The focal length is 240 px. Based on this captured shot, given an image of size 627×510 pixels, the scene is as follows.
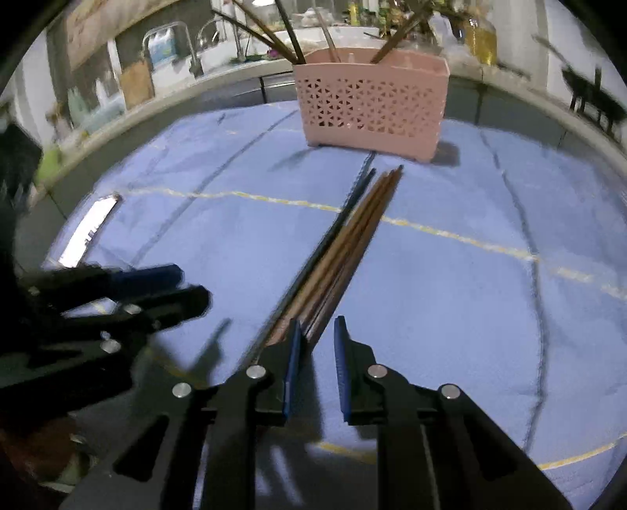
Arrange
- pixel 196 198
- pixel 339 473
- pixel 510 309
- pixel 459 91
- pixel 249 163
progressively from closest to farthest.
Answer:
pixel 339 473 → pixel 510 309 → pixel 196 198 → pixel 249 163 → pixel 459 91

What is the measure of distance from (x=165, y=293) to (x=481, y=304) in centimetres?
18.5

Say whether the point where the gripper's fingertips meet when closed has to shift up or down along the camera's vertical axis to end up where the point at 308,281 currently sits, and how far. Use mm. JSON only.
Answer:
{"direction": "up", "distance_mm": 28}

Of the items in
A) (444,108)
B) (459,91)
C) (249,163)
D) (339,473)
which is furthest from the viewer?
(459,91)

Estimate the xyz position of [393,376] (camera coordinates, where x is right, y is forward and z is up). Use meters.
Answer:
(0.027, 0.075, -0.038)

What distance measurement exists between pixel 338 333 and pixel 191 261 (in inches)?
5.20

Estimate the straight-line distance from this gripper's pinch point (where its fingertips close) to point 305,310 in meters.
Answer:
0.017

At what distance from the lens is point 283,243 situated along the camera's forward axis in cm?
17.4

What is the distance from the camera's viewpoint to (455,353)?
0.114 metres

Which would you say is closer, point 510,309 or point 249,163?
point 510,309

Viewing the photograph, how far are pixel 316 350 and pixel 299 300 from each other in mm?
32

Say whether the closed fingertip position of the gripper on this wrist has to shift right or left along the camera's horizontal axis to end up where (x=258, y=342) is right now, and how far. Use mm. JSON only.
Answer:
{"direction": "left", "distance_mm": 35}

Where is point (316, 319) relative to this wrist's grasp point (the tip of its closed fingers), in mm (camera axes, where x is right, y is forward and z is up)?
(-1, 7, 7)

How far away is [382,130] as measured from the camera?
21.8 cm

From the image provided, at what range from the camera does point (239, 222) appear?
0.632ft

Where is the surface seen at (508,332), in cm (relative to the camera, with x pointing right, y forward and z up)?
(12.1, 11.2, -4.0)

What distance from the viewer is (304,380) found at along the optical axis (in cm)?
11.9

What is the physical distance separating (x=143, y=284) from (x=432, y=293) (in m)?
0.184

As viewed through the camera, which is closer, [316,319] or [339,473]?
[339,473]

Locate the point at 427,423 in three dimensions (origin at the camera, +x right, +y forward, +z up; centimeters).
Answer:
(3.7, 6.1, -5.1)

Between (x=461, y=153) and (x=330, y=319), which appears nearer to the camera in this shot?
(x=330, y=319)

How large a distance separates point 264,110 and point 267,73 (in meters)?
0.253

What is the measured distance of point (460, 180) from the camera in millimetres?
200

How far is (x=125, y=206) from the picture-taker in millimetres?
248

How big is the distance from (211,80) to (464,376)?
796 millimetres

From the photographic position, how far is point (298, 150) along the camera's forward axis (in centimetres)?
26.0

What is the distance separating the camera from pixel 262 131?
0.312 m
